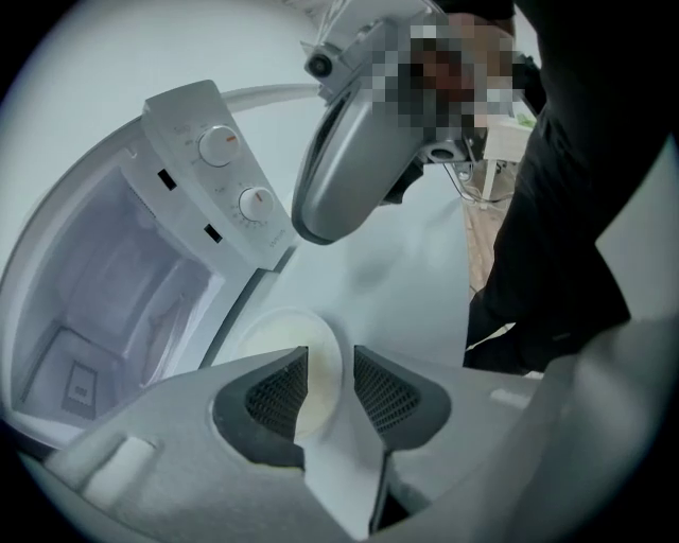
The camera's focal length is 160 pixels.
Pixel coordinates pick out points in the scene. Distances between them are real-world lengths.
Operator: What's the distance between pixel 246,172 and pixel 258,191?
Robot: ~29 millimeters
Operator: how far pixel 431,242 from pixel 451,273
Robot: ~50 millimeters
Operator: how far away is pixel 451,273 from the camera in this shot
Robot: ~153 millimeters
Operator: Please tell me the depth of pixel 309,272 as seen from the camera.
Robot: ~219 millimeters
